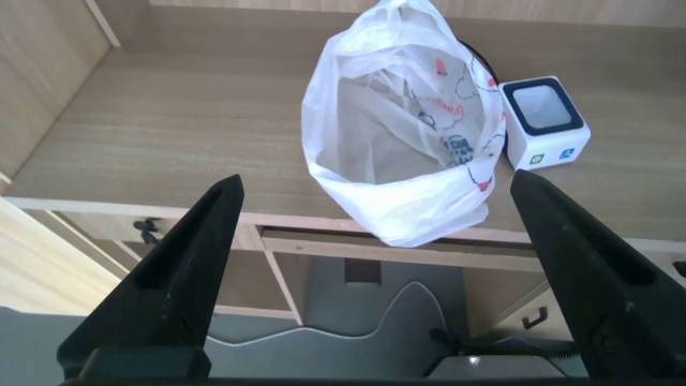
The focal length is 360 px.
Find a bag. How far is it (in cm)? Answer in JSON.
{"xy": [402, 129], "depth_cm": 48.6}
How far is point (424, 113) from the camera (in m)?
0.511
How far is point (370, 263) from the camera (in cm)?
109.2
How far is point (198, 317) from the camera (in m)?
0.096
